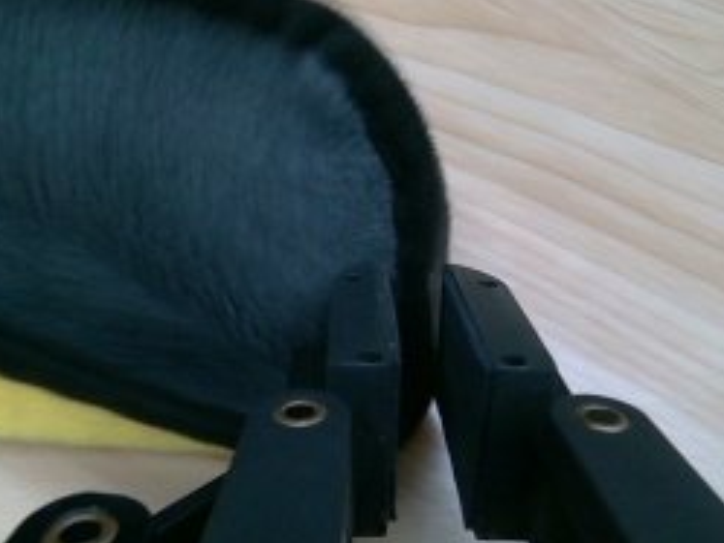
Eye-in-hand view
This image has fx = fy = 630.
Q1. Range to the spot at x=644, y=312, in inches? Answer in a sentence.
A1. From where the picture was taken, the spot at x=644, y=312 is about 5.2 in away.

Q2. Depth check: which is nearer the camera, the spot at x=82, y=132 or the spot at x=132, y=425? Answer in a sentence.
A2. Between the spot at x=82, y=132 and the spot at x=132, y=425, the one more in the foreground is the spot at x=132, y=425.

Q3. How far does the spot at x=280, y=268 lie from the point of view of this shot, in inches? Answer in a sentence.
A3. The distance from the camera to the spot at x=280, y=268 is 4.3 in.

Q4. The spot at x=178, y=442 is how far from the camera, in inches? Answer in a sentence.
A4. The depth of the spot at x=178, y=442 is 3.6 in.

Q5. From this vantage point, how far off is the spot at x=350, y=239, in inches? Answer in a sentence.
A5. From where the picture was taken, the spot at x=350, y=239 is about 4.6 in away.

